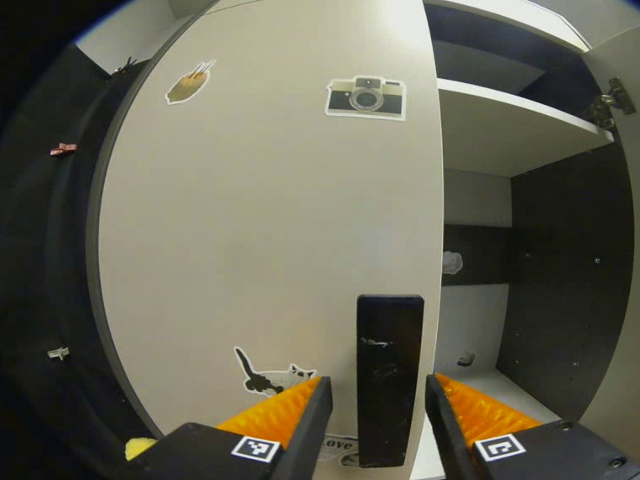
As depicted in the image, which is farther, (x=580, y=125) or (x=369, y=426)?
(x=580, y=125)

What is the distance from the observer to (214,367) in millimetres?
154

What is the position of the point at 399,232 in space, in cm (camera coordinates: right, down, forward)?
(4.3, -0.5, 14.2)

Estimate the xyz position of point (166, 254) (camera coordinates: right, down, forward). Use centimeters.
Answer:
(-10.4, 0.9, 15.8)

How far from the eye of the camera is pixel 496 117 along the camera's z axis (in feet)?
0.67

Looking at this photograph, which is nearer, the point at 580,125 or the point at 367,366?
the point at 367,366

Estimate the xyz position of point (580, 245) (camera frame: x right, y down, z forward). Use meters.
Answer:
(0.329, 0.003, 0.224)

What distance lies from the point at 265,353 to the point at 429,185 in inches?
5.89

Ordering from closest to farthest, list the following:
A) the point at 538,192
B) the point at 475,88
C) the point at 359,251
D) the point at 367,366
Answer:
1. the point at 367,366
2. the point at 359,251
3. the point at 475,88
4. the point at 538,192

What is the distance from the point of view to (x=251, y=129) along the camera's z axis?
15.4cm

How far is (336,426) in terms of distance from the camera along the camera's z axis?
143mm

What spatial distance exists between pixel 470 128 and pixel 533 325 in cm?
36.3

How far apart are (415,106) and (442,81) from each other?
86 millimetres

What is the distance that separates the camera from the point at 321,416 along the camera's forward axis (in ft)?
0.36

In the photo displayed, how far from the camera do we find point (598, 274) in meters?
0.18

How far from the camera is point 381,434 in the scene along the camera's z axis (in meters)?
0.11

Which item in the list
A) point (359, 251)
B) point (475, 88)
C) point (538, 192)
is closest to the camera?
point (359, 251)

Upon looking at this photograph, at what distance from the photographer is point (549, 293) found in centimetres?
28.4

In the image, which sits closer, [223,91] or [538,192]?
[223,91]

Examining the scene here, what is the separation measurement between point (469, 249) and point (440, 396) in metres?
0.38

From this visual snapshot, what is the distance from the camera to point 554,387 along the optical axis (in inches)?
8.87

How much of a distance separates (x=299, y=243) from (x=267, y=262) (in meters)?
0.02

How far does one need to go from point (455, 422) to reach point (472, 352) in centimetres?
45.2
